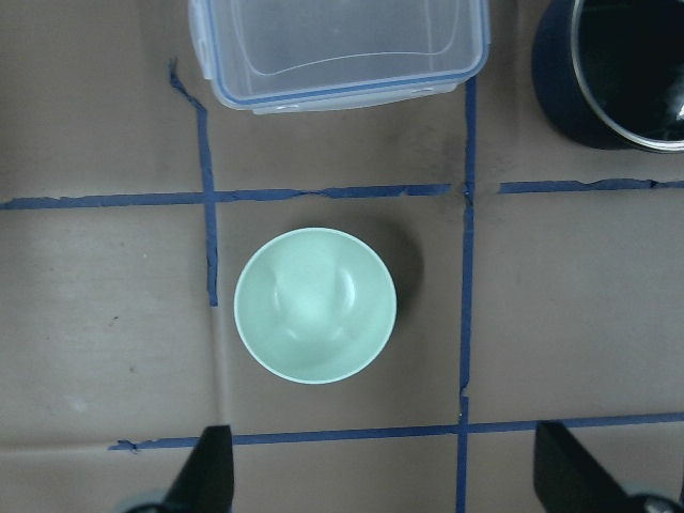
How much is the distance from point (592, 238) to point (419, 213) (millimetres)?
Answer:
168
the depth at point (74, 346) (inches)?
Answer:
18.4
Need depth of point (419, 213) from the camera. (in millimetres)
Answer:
460
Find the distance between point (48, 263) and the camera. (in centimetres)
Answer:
45.3
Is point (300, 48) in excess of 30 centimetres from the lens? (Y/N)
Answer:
Y
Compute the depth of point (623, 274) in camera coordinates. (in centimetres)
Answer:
47.7
